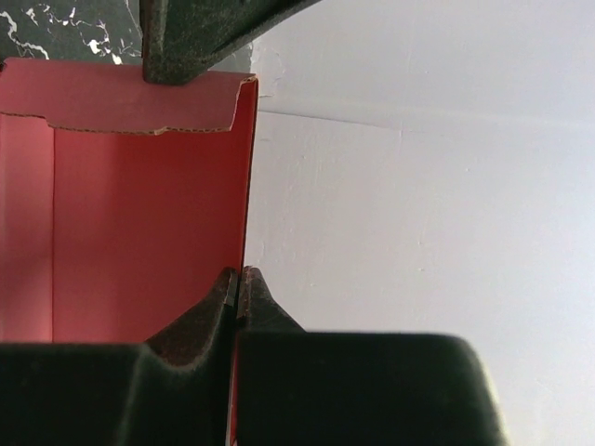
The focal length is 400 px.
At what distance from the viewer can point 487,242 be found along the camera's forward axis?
0.62 m

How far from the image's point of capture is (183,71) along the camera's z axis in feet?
0.37

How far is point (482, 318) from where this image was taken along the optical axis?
0.62 meters

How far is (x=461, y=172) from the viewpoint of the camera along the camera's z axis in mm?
617

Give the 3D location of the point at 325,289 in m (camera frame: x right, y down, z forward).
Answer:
(0.042, 0.102, 0.623)

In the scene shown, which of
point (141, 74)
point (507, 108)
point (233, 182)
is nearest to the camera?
point (141, 74)

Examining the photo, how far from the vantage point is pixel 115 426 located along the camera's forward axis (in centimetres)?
2.8

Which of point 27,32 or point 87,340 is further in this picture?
point 87,340

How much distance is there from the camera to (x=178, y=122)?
0.358 feet

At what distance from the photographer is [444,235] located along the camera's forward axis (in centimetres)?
61.9

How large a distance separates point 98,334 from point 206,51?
0.378 feet

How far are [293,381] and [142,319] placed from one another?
13.7cm

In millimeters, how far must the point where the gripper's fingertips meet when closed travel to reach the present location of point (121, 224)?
50

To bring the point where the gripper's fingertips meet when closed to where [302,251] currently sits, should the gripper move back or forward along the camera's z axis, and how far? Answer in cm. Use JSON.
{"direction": "forward", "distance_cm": 47.6}

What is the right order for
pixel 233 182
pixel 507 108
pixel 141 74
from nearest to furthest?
pixel 141 74, pixel 233 182, pixel 507 108

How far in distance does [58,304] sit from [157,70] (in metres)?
0.10

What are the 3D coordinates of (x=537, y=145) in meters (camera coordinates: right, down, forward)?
(0.344, -0.112, 0.611)

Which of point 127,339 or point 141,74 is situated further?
point 127,339

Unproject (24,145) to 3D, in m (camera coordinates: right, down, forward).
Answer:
(-0.097, -0.028, 0.134)

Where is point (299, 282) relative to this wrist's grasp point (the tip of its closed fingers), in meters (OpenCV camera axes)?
(0.024, 0.072, 0.476)

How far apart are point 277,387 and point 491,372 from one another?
2.270 feet

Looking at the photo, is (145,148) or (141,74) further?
(145,148)

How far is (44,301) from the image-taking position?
15.0cm

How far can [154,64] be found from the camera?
11.0cm

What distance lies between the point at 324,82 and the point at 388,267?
29.6cm

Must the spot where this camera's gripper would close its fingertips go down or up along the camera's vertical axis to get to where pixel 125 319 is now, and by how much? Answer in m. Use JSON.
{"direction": "down", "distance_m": 0.019}

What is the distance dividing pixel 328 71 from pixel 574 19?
1.131 feet
